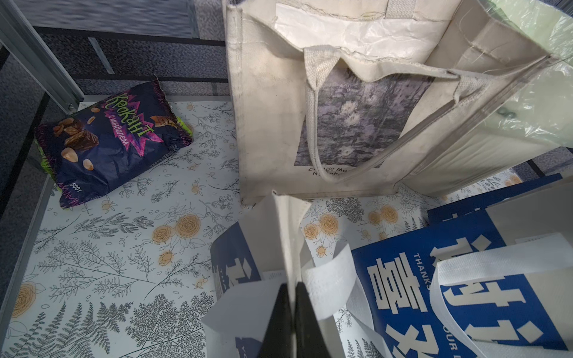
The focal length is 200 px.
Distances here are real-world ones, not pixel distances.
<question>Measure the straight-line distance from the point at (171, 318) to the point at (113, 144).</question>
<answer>11 inches.</answer>
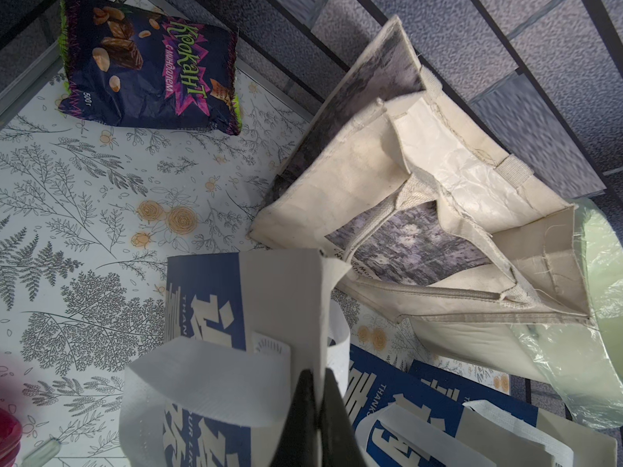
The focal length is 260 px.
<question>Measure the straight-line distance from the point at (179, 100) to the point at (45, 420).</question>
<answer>15 inches.</answer>
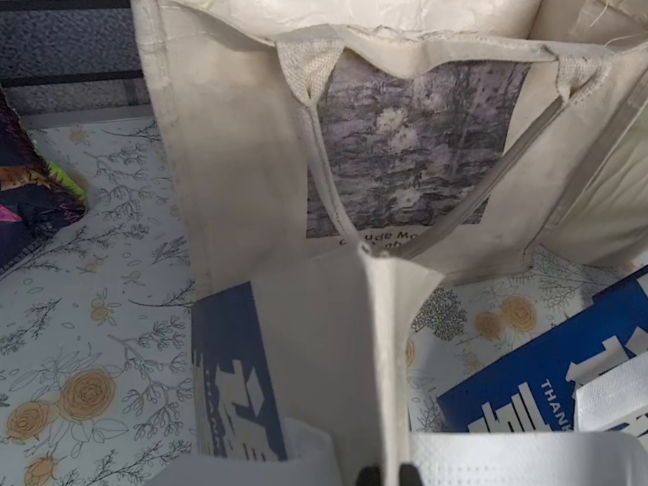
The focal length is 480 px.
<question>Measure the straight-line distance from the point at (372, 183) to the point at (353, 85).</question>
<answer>3 inches.</answer>
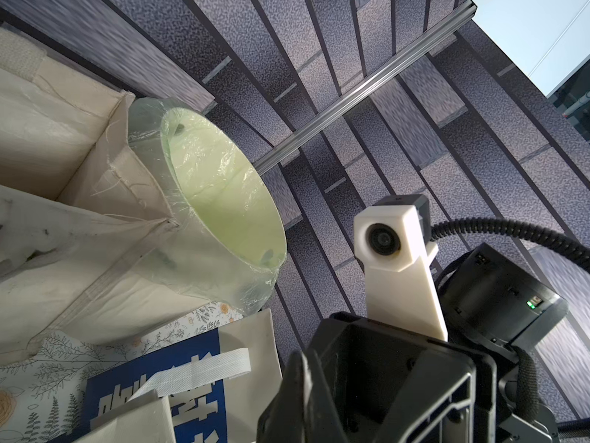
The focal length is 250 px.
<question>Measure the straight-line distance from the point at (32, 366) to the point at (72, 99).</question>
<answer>13 inches.</answer>
